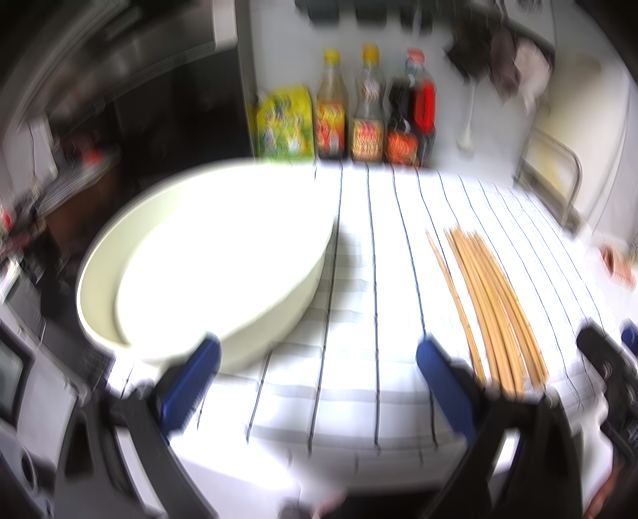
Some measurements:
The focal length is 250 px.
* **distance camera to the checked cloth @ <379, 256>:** 28.9 cm
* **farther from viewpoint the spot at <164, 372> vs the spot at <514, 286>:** The spot at <514, 286>
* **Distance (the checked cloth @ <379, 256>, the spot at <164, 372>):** 25.9 cm
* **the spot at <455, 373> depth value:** 7.5 cm
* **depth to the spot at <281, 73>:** 40.7 cm
